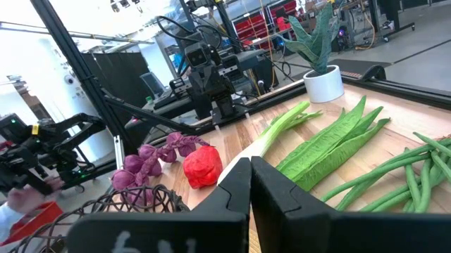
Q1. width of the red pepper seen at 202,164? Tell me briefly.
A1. Side to side, the width of the red pepper seen at 202,164 is about 3.0 inches.

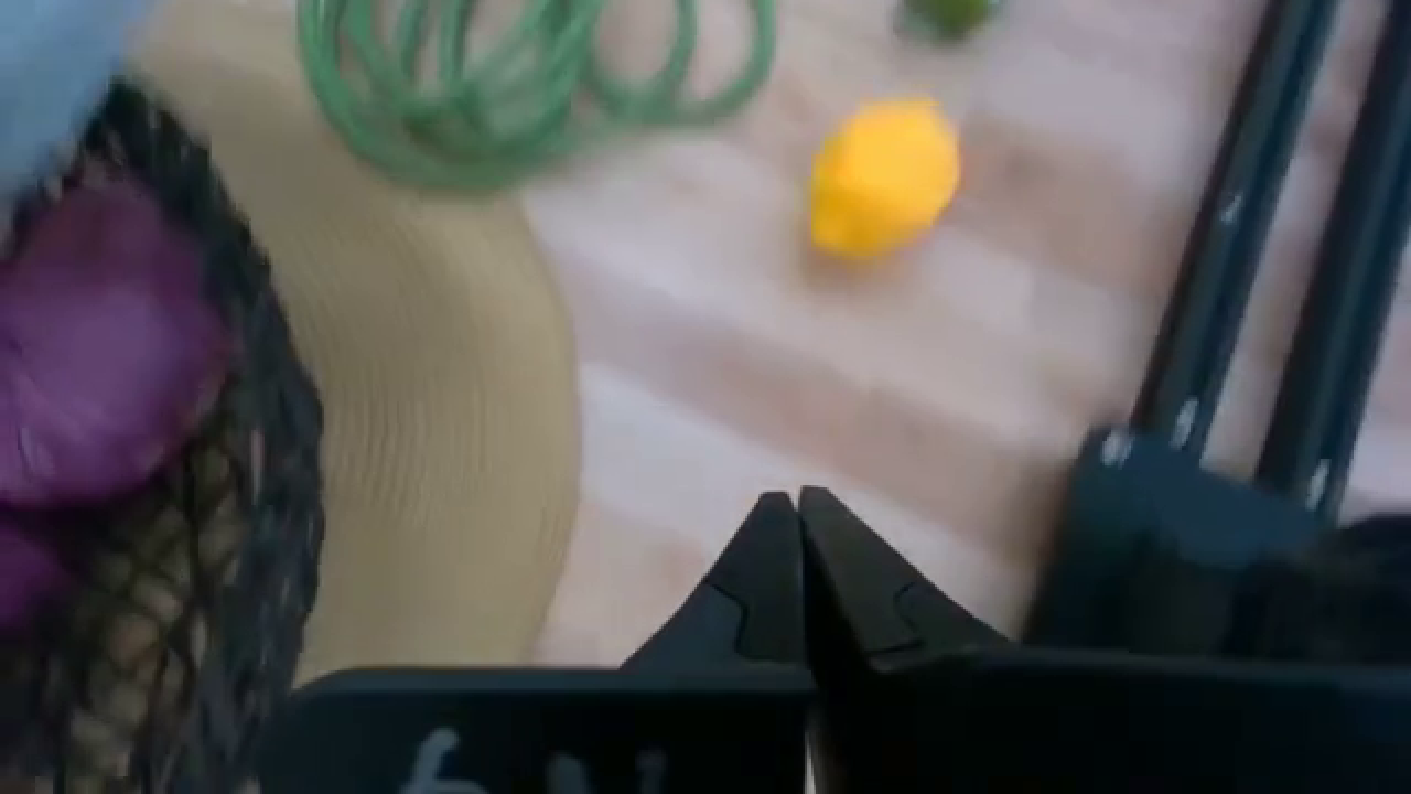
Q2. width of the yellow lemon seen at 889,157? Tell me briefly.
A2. Side to side, the width of the yellow lemon seen at 889,157 is about 2.2 inches.

